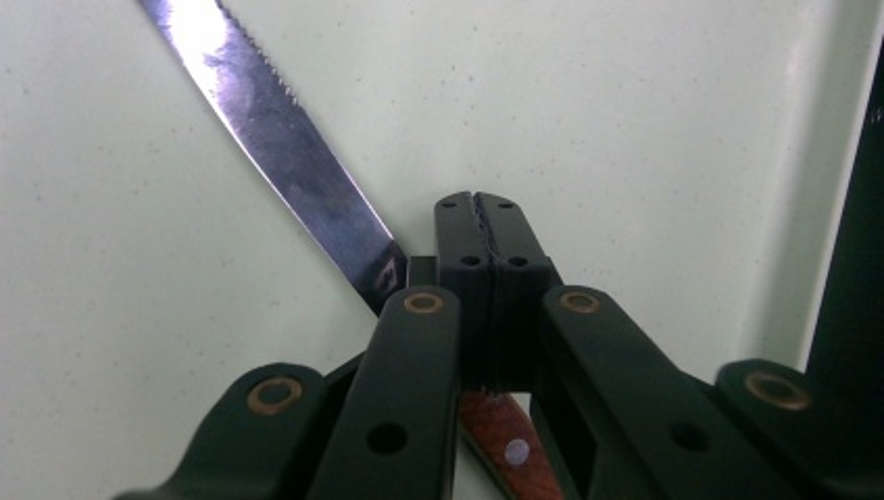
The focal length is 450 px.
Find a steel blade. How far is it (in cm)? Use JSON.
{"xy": [265, 119], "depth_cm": 9.9}
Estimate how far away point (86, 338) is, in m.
0.092
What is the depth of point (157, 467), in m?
0.095
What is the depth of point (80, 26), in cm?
9.1
